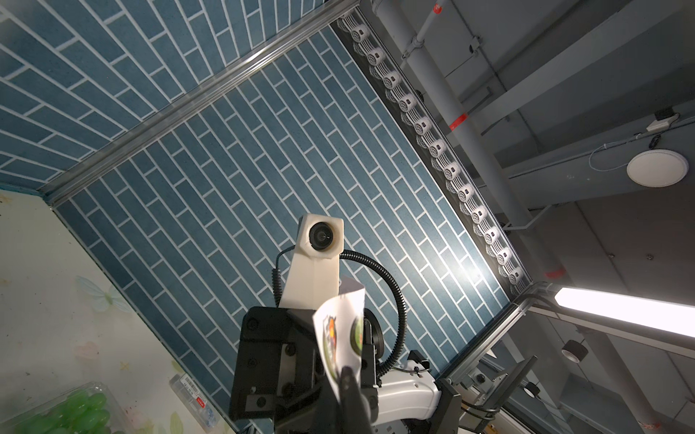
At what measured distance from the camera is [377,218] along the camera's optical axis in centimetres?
67.4

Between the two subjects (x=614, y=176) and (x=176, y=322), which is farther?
(x=614, y=176)

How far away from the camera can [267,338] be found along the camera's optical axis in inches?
6.20

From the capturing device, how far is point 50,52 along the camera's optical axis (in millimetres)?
360

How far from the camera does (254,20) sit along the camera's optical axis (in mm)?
544

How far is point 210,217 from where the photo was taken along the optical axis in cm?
60.8

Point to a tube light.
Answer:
[624, 312]

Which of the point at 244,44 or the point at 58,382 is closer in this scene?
the point at 58,382

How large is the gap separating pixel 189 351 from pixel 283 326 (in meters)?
0.589

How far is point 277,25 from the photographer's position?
59.6 cm

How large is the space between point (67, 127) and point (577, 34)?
2575 mm

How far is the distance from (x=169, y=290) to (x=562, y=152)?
2573 millimetres

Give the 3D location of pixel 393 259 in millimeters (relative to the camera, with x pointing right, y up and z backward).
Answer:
(150, -71, -680)

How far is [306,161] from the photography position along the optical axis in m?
0.645

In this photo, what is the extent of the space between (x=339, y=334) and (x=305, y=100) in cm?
67.0

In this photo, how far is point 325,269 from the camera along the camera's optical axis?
0.175 metres

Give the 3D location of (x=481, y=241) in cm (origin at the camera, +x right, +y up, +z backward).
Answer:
(42.7, -2.5, -73.3)

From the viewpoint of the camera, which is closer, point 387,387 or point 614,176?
point 387,387
